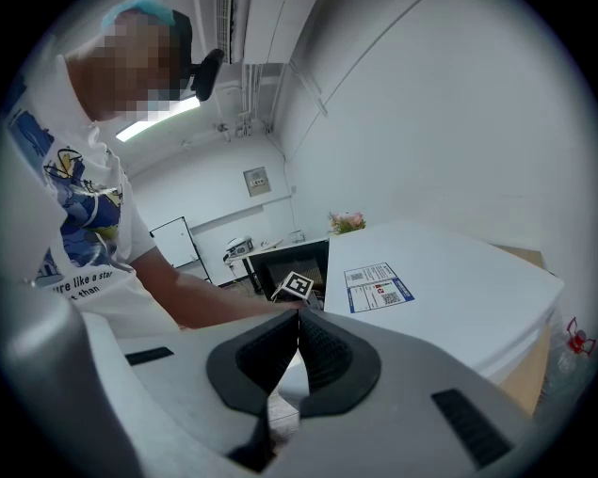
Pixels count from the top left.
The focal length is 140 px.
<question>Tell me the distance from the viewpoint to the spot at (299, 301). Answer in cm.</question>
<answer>31 centimeters</answer>
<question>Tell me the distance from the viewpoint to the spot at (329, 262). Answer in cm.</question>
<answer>28 centimeters</answer>
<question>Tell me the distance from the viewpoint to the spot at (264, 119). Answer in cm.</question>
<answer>237 centimeters</answer>
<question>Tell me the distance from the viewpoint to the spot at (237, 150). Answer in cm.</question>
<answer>263 centimeters</answer>
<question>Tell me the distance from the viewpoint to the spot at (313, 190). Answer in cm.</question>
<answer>214 centimeters</answer>
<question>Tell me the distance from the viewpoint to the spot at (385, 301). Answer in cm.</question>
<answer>13 centimeters</answer>
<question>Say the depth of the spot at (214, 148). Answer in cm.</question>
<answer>247 centimeters</answer>
